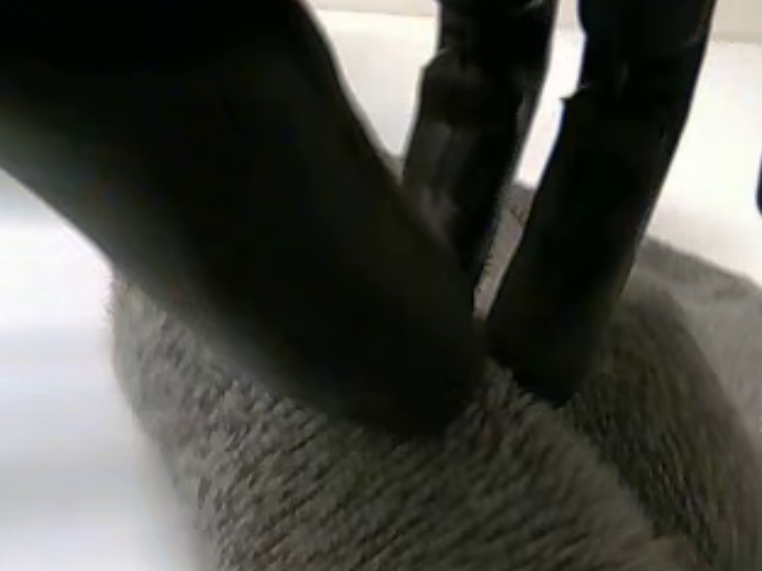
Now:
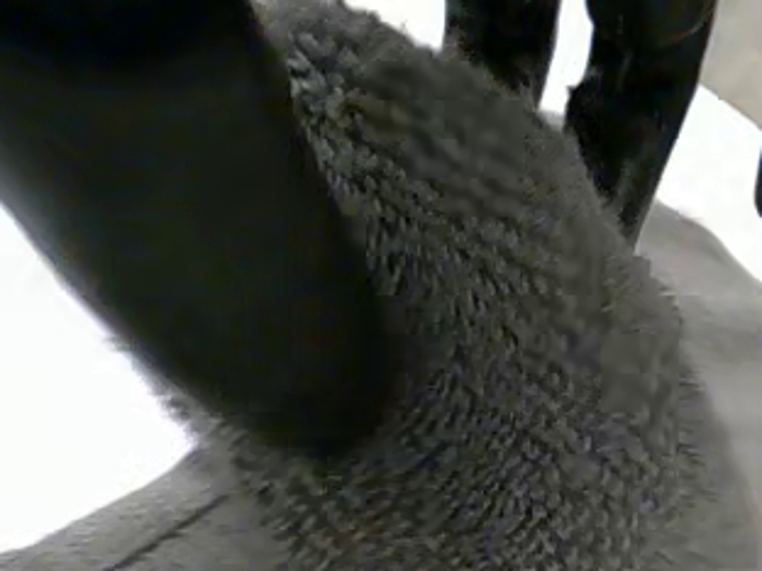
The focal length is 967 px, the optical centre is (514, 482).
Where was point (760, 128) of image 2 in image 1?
out of view
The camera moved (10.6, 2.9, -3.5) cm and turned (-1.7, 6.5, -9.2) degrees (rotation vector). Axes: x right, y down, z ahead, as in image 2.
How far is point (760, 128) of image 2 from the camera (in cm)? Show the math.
Same point in image 1: out of view, so can't triangulate
Depth by eye ≈ 88.1 cm
